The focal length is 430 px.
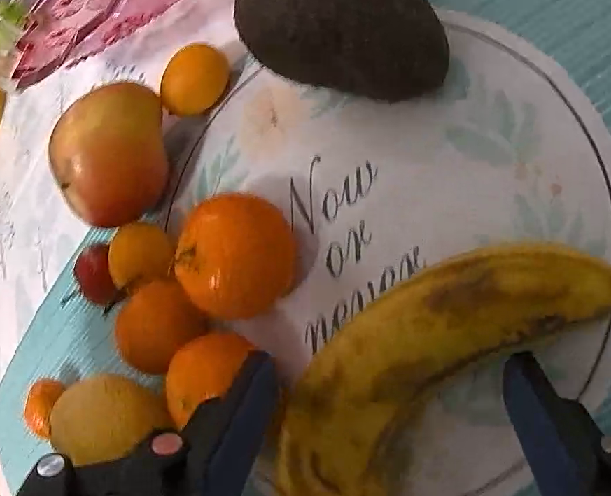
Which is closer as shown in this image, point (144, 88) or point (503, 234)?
point (503, 234)

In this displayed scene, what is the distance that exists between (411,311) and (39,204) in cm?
34.0

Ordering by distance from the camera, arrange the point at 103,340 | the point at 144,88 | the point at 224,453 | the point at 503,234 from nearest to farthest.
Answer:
the point at 224,453, the point at 503,234, the point at 144,88, the point at 103,340

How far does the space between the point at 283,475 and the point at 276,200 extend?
0.103 m

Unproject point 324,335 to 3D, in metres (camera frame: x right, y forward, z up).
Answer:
(0.006, 0.150, -0.031)

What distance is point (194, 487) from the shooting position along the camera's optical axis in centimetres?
6.8

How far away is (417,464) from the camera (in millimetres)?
125

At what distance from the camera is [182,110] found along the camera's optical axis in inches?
7.45

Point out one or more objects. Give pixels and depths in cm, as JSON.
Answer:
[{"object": "spotted banana", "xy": [423, 345], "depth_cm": 10.1}]

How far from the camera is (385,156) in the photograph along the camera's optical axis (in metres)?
0.147

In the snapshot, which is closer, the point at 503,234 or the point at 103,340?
the point at 503,234

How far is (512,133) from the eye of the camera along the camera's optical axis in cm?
12.4

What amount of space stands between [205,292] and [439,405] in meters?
0.084

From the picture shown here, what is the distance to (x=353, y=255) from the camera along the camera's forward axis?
149 mm

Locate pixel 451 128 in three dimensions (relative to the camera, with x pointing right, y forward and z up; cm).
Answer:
(4.9, 13.6, 4.1)

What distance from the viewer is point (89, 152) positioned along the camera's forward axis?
0.159 metres

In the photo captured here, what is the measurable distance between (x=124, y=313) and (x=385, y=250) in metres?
0.106

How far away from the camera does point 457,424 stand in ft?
0.396
